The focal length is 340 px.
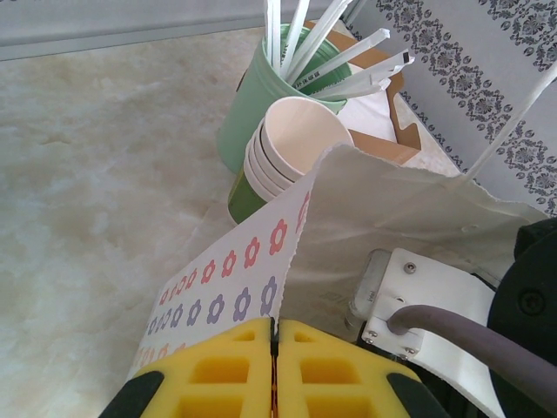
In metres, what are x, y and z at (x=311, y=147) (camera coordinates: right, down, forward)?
(0.039, -0.065, 0.349)

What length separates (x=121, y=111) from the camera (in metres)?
0.41

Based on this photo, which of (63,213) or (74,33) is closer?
(63,213)

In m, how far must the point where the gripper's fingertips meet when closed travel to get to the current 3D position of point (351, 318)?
0.08

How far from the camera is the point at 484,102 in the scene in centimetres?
65.0

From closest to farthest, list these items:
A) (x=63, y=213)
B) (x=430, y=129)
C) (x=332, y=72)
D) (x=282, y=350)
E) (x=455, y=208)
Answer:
(x=282, y=350) < (x=455, y=208) < (x=63, y=213) < (x=332, y=72) < (x=430, y=129)

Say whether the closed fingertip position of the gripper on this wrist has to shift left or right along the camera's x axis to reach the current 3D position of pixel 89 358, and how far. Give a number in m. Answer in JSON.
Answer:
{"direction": "left", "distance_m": 0.161}

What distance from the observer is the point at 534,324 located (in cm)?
7.9

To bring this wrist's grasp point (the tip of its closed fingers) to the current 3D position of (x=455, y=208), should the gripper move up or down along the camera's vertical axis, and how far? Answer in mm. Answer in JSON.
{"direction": "up", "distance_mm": 36}

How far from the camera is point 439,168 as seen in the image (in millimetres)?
630

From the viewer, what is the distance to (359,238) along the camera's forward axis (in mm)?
192

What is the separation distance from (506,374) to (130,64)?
0.49 meters

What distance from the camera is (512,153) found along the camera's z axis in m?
0.65

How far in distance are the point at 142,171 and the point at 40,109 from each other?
0.414 feet

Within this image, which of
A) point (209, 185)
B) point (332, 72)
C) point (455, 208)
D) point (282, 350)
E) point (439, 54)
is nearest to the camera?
point (282, 350)

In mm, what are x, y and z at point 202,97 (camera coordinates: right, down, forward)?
(-97, -156, 470)

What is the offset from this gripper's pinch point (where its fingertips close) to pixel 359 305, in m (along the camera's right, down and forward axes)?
(0.039, 0.009, 0.063)

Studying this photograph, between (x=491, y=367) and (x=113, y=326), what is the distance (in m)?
0.31

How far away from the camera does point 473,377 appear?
0.14 m

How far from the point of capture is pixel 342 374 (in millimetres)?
71

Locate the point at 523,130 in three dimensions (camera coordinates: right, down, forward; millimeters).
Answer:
(460, -150, 621)

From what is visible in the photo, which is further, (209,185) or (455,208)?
(209,185)

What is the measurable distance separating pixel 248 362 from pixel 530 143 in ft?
2.45

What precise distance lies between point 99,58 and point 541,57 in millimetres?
681

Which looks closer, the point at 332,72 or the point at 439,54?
the point at 332,72

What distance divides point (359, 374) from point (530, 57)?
0.72 metres

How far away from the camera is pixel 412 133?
55.7 centimetres
